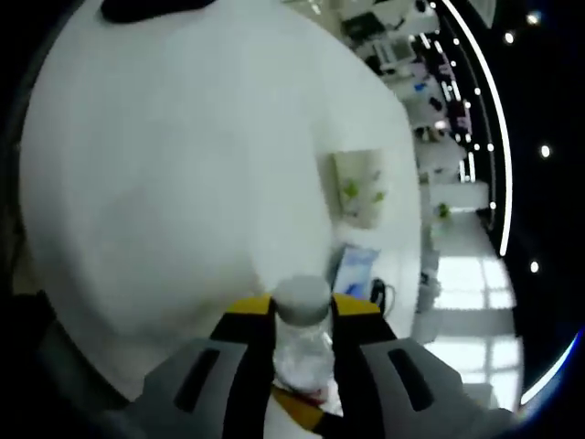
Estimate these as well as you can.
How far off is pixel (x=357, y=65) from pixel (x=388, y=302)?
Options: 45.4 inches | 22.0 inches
22.0 inches
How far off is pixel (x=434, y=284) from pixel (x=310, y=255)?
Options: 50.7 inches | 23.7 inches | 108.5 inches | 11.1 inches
108.5 inches
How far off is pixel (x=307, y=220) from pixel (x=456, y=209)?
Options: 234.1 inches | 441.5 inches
234.1 inches
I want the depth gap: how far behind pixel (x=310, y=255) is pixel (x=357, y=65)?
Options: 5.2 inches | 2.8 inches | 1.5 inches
5.2 inches
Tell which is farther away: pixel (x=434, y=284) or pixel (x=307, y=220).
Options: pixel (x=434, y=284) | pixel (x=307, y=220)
pixel (x=434, y=284)
